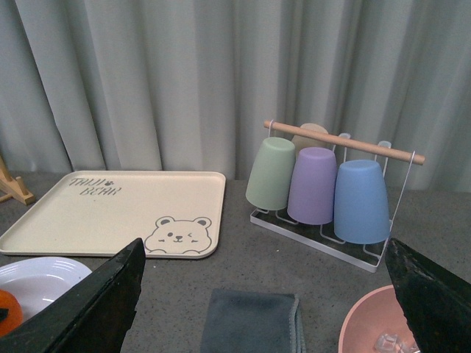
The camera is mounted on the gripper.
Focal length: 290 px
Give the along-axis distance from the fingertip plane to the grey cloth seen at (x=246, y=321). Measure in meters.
approximately 0.151 m

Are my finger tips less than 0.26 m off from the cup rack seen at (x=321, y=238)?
no

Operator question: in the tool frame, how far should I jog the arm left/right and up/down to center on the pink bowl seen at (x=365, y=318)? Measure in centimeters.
right: 12.3 cm, down: 19.9 cm

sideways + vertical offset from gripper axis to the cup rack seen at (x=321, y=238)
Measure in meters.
right: 0.134 m, down: 0.262 m

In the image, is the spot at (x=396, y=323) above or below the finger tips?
below

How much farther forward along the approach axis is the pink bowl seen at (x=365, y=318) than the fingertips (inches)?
approximately 4.3 in

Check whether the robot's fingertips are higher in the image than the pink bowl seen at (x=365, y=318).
yes

